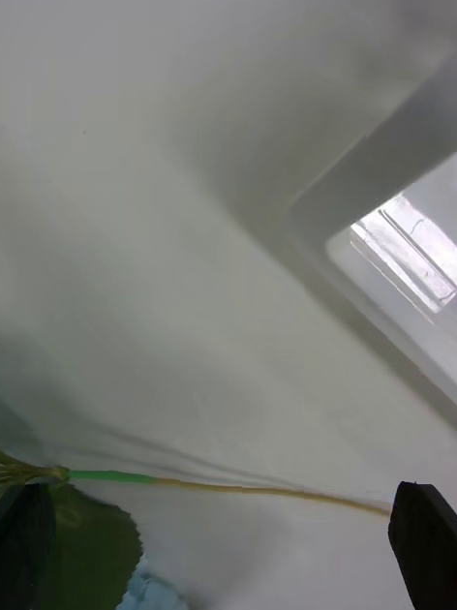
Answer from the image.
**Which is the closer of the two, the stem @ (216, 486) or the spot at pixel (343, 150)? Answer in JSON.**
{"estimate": "spot at pixel (343, 150)"}

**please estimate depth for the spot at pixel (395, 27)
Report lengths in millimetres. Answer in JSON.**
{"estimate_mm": 170}

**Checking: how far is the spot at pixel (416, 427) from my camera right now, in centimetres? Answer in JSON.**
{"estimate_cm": 20.9}

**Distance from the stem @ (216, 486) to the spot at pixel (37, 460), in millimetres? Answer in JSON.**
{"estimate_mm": 101}

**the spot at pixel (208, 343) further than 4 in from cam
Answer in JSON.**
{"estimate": true}

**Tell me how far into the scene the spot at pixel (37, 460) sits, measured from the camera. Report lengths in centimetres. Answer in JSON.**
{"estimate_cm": 20.9}

